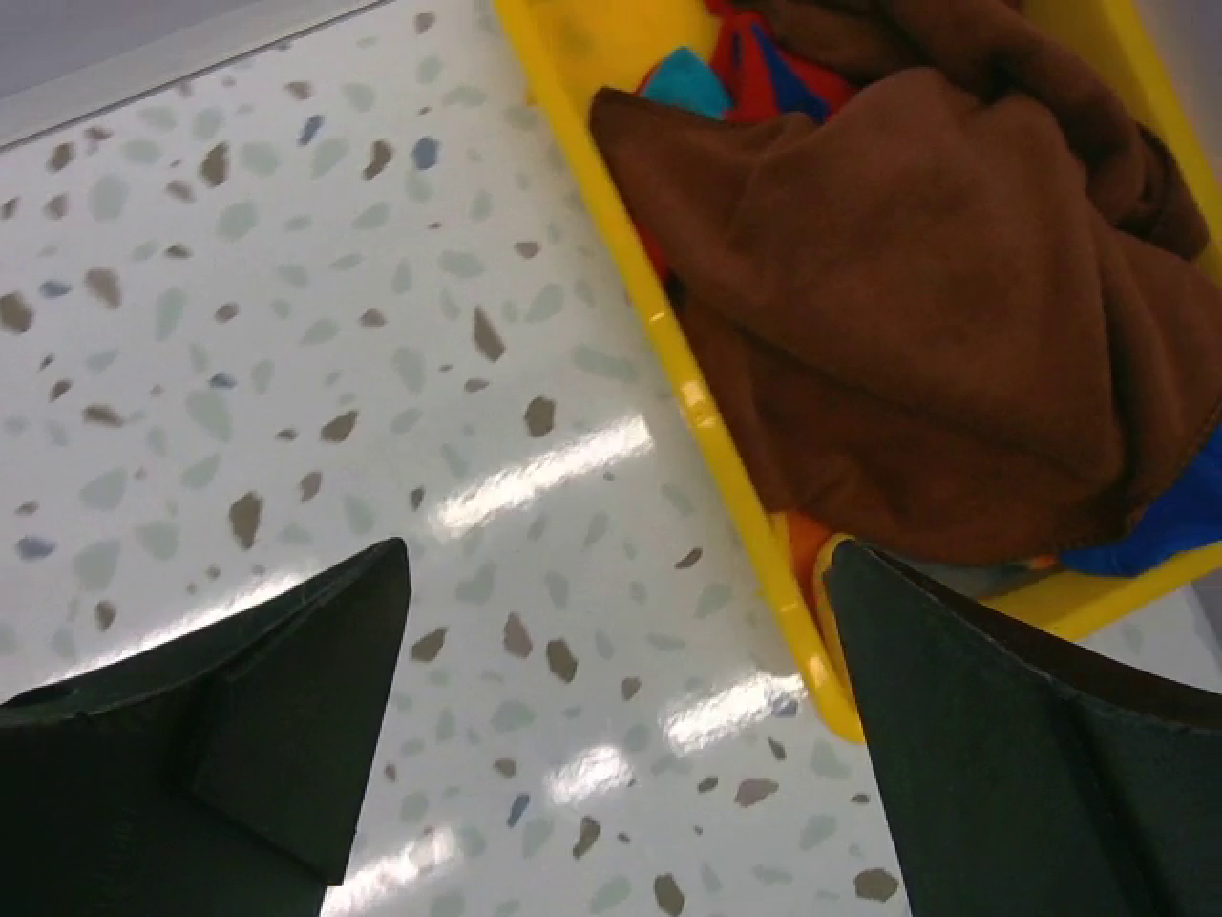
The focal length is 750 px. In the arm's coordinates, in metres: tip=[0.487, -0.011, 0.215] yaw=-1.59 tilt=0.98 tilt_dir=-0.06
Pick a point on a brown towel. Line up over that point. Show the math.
Brown towel: pixel (961, 371)
Going straight down, the gripper lands at: (597, 554)
Gap right in the image ~ 0.127 m
Gap up in the image ~ 0.065 m
Image right, in the arm's axes = (cos(yaw), sin(yaw)) = (cos(-1.59), sin(-1.59)) = (-0.019, -1.000)
Image up, in the arm's axes = (-sin(yaw), cos(yaw)) = (1.000, -0.019)
Move = gap right * image right + gap up * image up = 0.127 * (-0.019, -1.000) + 0.065 * (1.000, -0.019) = (0.063, -0.128) m
Target = tip + move = (0.487, -0.011) + (0.063, -0.128) = (0.550, -0.139) m
Distance to move = sqrt(0.063**2 + (-0.128)**2) = 0.143 m
Lined up before moving (within 0.02 m)? 0.143 >= 0.02, so no
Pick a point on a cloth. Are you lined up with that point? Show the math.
Cloth: pixel (1180, 520)
Going straight down, the gripper lands at: (597, 554)
Gap right in the image ~ 0.232 m
Gap up in the image ~ 0.014 m
Image right, in the arm's axes = (cos(yaw), sin(yaw)) = (cos(-1.59), sin(-1.59)) = (-0.019, -1.000)
Image up, in the arm's axes = (-sin(yaw), cos(yaw)) = (1.000, -0.019)
Move = gap right * image right + gap up * image up = 0.232 * (-0.019, -1.000) + 0.014 * (1.000, -0.019) = (0.010, -0.232) m
Target = tip + move = (0.487, -0.011) + (0.010, -0.232) = (0.497, -0.243) m
Distance to move = sqrt(0.010**2 + (-0.232)**2) = 0.232 m
Lined up (within 0.02 m)? 0.232 >= 0.02, so no
